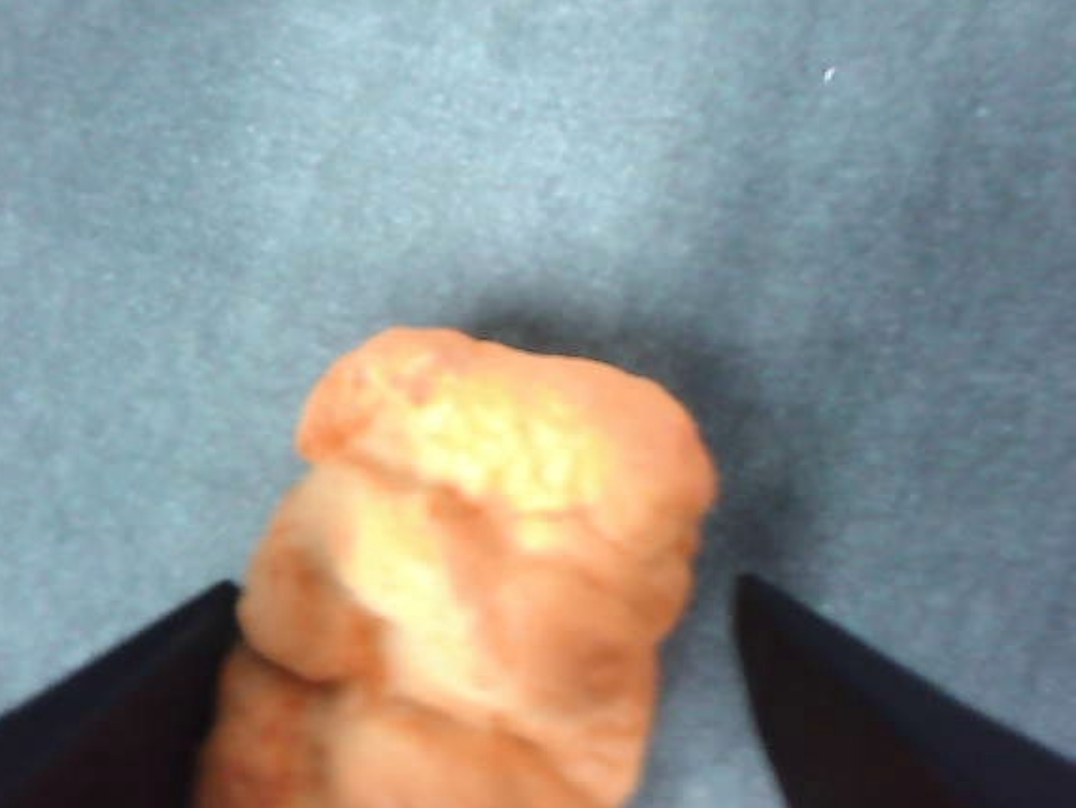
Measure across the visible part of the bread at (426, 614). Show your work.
True span ≈ 5.2 cm
Edges: (250, 568), (655, 675)
Span in the image = √((655 − 250)² + (675 − 568)²) = 419 px
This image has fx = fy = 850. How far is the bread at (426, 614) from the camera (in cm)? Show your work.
Depth = focal length × true span / span in the image = 850 × 5.2 / 419 = 10.5 cm
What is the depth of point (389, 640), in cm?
9.9
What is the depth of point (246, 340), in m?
0.147
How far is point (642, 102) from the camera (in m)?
0.144
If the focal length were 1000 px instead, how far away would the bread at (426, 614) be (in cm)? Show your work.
Depth = focal length × true span / span in the image = 1000 × 5.2 / 419 = 12.4 cm
